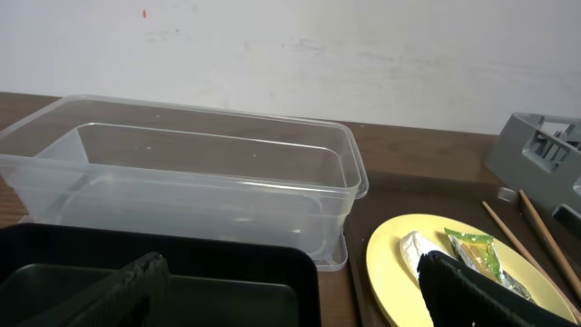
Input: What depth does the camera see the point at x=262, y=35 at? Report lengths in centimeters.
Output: approximately 52.4 centimeters
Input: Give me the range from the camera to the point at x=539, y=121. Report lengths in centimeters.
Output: approximately 50.2 centimeters
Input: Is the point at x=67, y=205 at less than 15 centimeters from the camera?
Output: no
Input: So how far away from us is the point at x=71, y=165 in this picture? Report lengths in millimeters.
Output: approximately 227 millimeters
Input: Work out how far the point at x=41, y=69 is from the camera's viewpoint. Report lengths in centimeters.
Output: approximately 53.3 centimeters
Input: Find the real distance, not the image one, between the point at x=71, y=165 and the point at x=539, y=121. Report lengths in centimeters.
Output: approximately 66.2 centimeters
